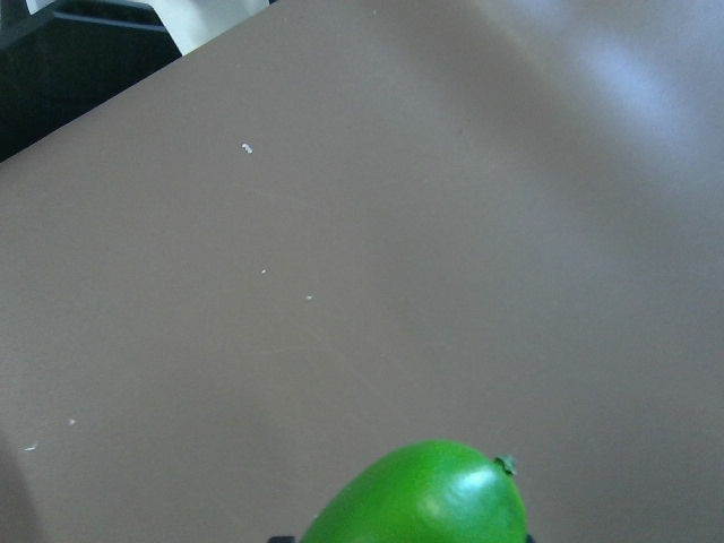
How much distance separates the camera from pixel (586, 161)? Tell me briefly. That's 30.7 centimeters.
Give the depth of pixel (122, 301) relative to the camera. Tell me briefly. That's 28.7 centimeters.
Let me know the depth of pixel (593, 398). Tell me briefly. I'd estimate 26.0 centimeters.
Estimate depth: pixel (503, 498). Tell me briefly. The camera is 14.7 centimeters from pixel (503, 498).
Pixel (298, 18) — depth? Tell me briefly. 34.5 centimeters, roughly.
